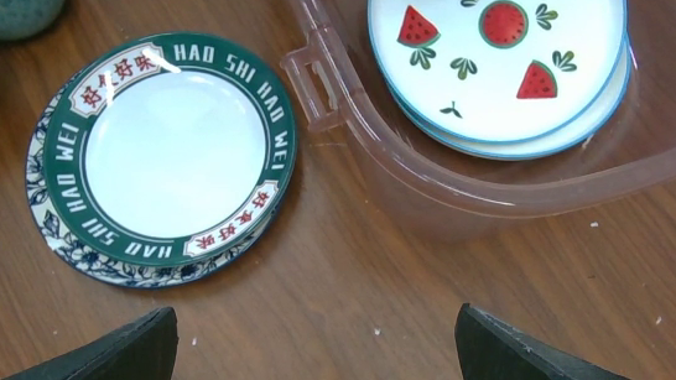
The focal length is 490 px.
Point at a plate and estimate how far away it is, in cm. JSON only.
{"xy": [511, 43], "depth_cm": 38.4}
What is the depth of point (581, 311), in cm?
37.1
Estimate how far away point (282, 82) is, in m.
0.423
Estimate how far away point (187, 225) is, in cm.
37.7
